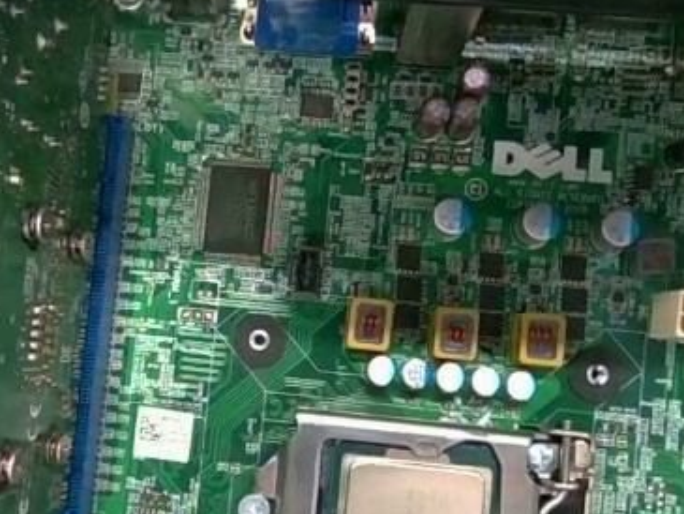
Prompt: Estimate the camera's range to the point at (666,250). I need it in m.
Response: Approximately 0.17 metres

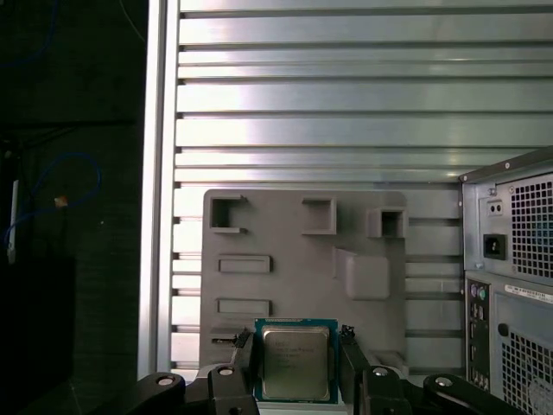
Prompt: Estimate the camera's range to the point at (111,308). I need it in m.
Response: Approximately 1.25 metres

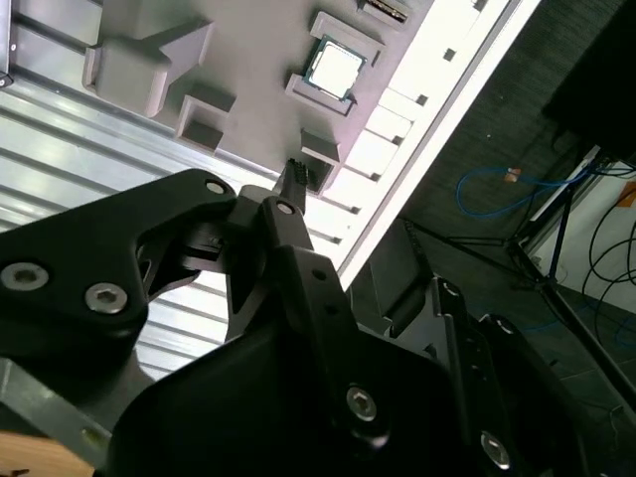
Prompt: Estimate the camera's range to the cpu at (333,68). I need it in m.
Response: Approximately 0.30 metres

